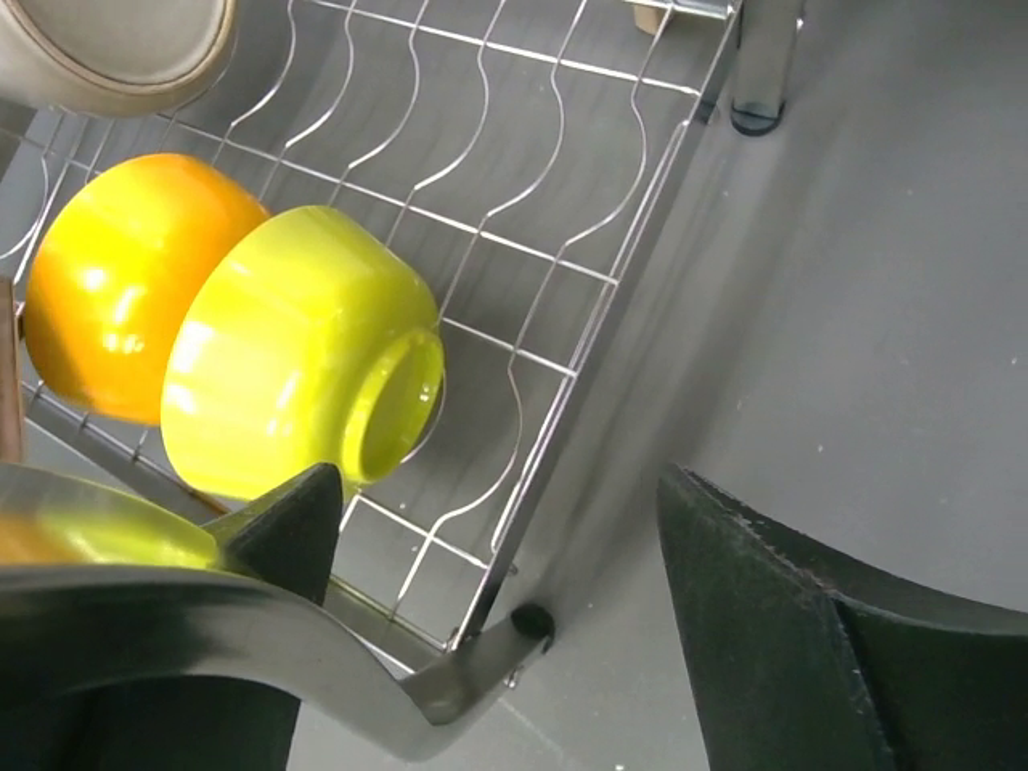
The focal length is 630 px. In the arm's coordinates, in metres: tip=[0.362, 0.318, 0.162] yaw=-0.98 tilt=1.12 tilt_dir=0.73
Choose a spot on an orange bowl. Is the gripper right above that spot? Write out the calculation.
Orange bowl: pixel (122, 264)
Where the gripper would land: (586, 506)
Gap right in the picture ~ -0.132 m
Gap up in the picture ~ 0.072 m
Picture right, in the arm's axes = (cos(yaw), sin(yaw)) = (cos(-0.98), sin(-0.98)) = (0.557, -0.830)
Picture up, in the arm's axes = (-sin(yaw), cos(yaw)) = (0.830, 0.557)
Move = gap right * picture right + gap up * picture up = -0.132 * (0.557, -0.830) + 0.072 * (0.830, 0.557) = (-0.014, 0.150) m
Goal = tip + move = (0.362, 0.318) + (-0.014, 0.150) = (0.348, 0.468) m
Distance to move = sqrt((-0.014)**2 + 0.150**2) = 0.151 m
Lined up (within 0.02 m)? 0.151 >= 0.02, so no
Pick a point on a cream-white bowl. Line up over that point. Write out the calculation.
Cream-white bowl: pixel (101, 57)
Where the gripper would land: (586, 506)
Gap right in the picture ~ -0.179 m
Gap up in the picture ~ 0.177 m
Picture right, in the arm's axes = (cos(yaw), sin(yaw)) = (cos(-0.98), sin(-0.98)) = (0.557, -0.830)
Picture up, in the arm's axes = (-sin(yaw), cos(yaw)) = (0.830, 0.557)
Move = gap right * picture right + gap up * picture up = -0.179 * (0.557, -0.830) + 0.177 * (0.830, 0.557) = (0.047, 0.247) m
Goal = tip + move = (0.362, 0.318) + (0.047, 0.247) = (0.409, 0.565) m
Distance to move = sqrt(0.047**2 + 0.247**2) = 0.251 m
Lined up before the move (within 0.02 m)? 0.251 >= 0.02, so no
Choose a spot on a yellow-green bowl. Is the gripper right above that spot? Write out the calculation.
Yellow-green bowl: pixel (305, 362)
Where the gripper would land: (586, 506)
Gap right in the picture ~ -0.060 m
Gap up in the picture ~ 0.034 m
Picture right, in the arm's axes = (cos(yaw), sin(yaw)) = (cos(-0.98), sin(-0.98)) = (0.557, -0.830)
Picture up, in the arm's axes = (-sin(yaw), cos(yaw)) = (0.830, 0.557)
Move = gap right * picture right + gap up * picture up = -0.060 * (0.557, -0.830) + 0.034 * (0.830, 0.557) = (-0.005, 0.069) m
Goal = tip + move = (0.362, 0.318) + (-0.005, 0.069) = (0.357, 0.387) m
Distance to move = sqrt((-0.005)**2 + 0.069**2) = 0.069 m
Lined up (within 0.02 m)? 0.069 >= 0.02, so no
